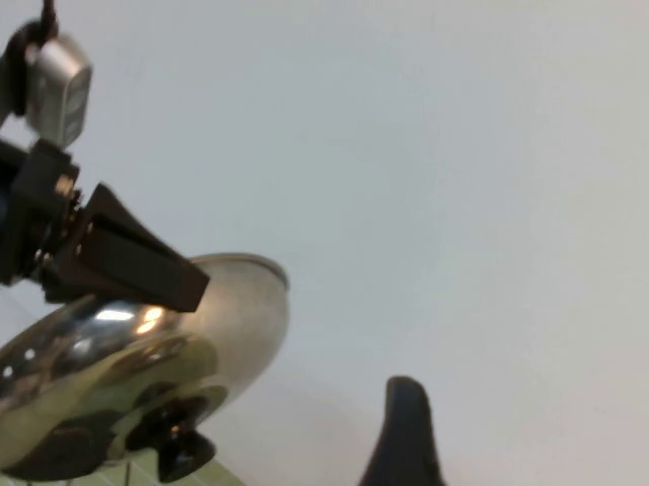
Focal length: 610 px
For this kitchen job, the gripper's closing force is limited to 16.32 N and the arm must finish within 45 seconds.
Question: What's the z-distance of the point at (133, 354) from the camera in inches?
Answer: 12.0 inches

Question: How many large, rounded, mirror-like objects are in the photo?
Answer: There is one large, rounded, mirror-like object.

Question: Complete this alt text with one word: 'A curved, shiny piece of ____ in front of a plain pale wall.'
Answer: Metal

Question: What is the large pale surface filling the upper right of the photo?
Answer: It is a plain, pale wall.

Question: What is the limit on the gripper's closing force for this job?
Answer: The gripper's closing force is limited to 16.32 N.

